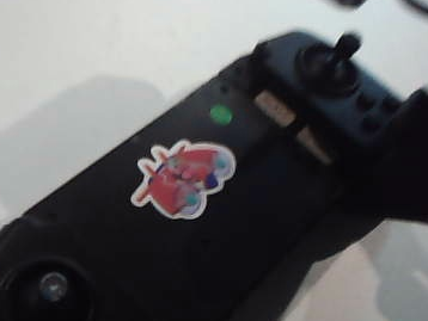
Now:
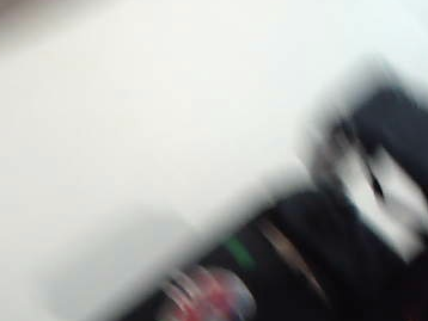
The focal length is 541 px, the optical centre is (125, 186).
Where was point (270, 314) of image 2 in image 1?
[255, 175]
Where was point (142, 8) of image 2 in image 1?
out of view
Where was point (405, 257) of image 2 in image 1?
[415, 98]
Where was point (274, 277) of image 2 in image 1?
[257, 134]
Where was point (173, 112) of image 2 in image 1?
out of view
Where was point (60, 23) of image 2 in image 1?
out of view
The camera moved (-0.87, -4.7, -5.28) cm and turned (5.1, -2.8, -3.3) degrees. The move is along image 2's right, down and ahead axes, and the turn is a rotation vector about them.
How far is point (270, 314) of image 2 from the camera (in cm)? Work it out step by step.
Same point in image 1: (255, 175)
Lens distortion: small
Corrected for the turn = (255, 175) rotated by (-5.1, 2.8, 3.3) degrees = (283, 232)
Parallax in y = 232 - 314 = -82 px
Pixels from centre = 232 - 186 = 46 px
Depth = (focal length * move down - pixels from centre * move ahead) / parallax = (541 * (-4.7) - 46 * (-5.28)) / (-82) = (-2542.7 - (-242.88)) / (-82) = -2299.82 / (-82) = 28.0 cm
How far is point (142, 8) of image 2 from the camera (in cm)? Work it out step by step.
Same point in image 1: out of view, so can't triangulate
Estimated depth ≈ 40.3 cm
